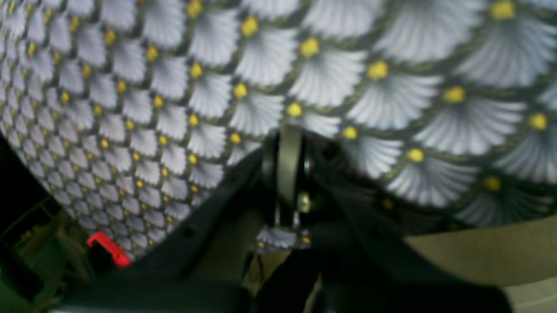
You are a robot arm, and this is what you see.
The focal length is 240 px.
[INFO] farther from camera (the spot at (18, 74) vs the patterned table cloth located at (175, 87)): spot at (18, 74)
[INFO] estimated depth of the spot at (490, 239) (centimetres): 9.9
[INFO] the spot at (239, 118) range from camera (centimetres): 11.8
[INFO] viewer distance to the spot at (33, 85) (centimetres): 17.6
